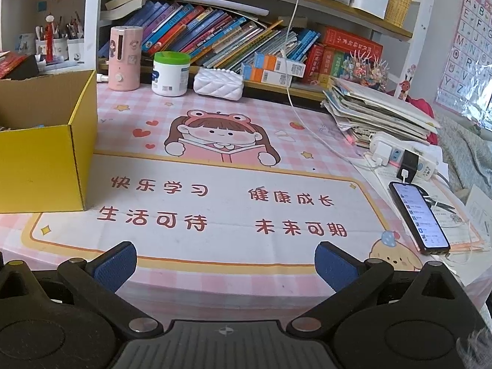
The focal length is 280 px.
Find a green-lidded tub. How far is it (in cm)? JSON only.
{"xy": [171, 74], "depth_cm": 64.3}
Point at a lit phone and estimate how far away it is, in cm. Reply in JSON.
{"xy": [419, 216], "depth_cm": 40.0}
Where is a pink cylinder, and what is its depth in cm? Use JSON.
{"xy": [125, 57], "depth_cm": 62.2}
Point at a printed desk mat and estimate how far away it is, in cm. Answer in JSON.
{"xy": [227, 191], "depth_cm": 40.9}
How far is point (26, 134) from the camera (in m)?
0.238
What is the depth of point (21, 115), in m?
0.407
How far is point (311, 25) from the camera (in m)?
0.829
